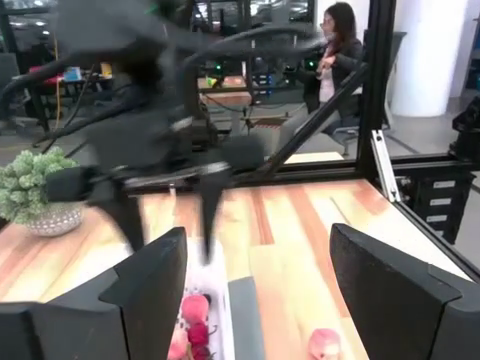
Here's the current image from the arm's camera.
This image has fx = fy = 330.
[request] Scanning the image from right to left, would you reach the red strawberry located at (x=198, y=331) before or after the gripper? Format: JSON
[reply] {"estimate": "after"}
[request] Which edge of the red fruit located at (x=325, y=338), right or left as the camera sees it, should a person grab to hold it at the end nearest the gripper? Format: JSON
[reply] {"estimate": "left"}
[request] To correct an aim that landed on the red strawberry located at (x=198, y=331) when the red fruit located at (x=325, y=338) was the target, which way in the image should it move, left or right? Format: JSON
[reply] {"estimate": "right"}
